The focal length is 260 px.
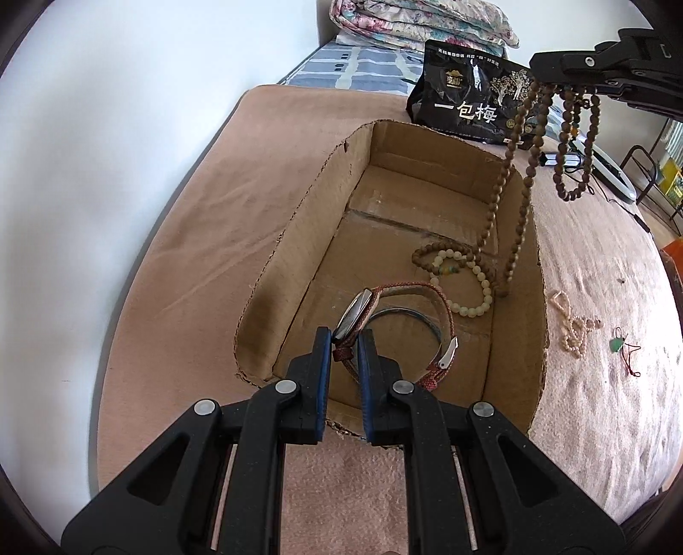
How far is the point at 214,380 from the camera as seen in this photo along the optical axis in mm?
166

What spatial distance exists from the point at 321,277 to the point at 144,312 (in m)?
0.168

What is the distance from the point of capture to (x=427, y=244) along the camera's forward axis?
226mm

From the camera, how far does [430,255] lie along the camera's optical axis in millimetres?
220

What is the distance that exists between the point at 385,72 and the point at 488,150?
39.0 cm

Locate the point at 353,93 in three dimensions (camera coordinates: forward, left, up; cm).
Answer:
(39.5, -2.0, 31.4)

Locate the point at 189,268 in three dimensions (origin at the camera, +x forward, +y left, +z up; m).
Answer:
(0.212, 0.140, 0.001)

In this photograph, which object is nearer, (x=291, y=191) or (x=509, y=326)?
(x=509, y=326)

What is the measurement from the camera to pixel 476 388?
0.164 m

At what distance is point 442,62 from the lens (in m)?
0.253

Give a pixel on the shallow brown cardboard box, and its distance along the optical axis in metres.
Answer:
[298, 238], 0.173 metres

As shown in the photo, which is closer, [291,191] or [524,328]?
[524,328]

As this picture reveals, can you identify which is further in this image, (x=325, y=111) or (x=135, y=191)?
(x=325, y=111)

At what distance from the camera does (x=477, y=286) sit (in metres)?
0.206

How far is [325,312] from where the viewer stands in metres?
0.194

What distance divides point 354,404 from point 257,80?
0.565 meters

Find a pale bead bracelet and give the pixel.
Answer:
(462, 281)

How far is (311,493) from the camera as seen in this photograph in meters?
0.132

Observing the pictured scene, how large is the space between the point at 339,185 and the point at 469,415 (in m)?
0.202

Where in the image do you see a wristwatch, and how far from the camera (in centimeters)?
(356,318), 12.0 centimeters
